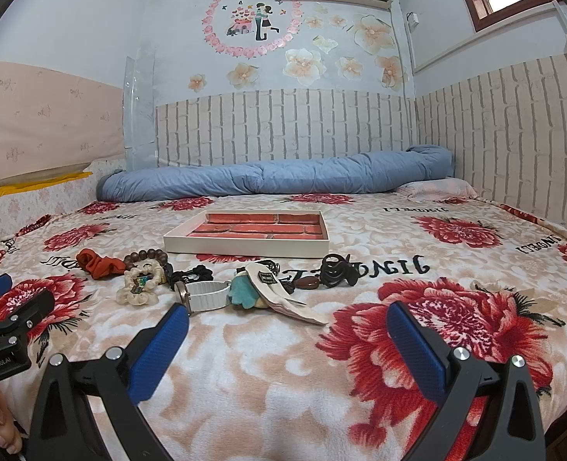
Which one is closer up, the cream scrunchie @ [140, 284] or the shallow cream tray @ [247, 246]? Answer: the cream scrunchie
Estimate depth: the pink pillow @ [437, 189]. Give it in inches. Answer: 36.8 in
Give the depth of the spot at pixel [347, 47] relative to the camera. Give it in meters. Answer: 1.239 m
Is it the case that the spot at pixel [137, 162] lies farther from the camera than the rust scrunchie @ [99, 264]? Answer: yes
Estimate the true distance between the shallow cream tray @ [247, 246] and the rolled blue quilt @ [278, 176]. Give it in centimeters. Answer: 72.5 cm
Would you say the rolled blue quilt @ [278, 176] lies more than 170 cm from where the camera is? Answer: no
